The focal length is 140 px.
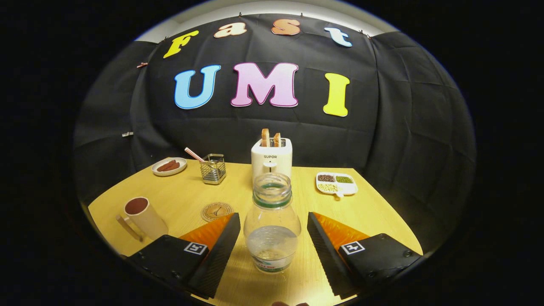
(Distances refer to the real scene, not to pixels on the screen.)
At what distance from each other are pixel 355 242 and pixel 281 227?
69 millimetres

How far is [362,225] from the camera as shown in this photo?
0.250 m

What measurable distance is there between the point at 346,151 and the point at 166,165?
3.189ft

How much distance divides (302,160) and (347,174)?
0.254m

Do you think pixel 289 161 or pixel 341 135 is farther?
pixel 341 135

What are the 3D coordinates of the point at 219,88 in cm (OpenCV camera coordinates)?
(-29.6, -43.0, 60.9)

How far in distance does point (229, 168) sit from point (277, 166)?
0.338 metres

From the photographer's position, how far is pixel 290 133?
68.5 centimetres

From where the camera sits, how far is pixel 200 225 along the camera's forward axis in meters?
0.240

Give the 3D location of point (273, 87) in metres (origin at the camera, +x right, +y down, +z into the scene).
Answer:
(-0.011, -0.407, 0.613)

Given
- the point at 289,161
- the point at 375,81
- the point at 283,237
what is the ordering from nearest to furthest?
the point at 283,237 → the point at 289,161 → the point at 375,81

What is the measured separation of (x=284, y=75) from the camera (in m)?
0.588

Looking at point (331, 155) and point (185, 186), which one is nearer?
point (185, 186)

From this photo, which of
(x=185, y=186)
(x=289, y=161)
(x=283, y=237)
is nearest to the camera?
(x=283, y=237)

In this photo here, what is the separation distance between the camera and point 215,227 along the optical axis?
10.3 cm

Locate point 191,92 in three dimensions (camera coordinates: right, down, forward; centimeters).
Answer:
(-48.6, -44.2, 60.7)

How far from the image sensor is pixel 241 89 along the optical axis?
2.012 ft

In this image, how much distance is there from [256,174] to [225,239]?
0.304 m

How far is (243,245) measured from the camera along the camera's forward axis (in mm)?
210

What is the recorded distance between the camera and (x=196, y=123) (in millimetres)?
678

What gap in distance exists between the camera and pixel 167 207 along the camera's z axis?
28.2 centimetres

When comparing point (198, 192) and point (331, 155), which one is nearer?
point (198, 192)

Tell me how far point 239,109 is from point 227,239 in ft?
2.226
